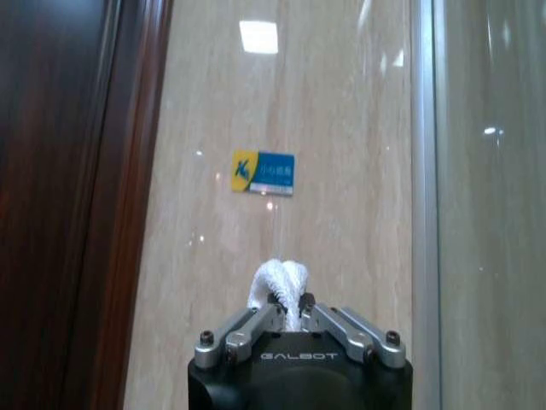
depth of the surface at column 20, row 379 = 501mm
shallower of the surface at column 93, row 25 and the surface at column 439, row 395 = the surface at column 439, row 395
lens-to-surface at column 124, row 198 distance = 578mm
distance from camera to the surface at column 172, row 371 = 504mm
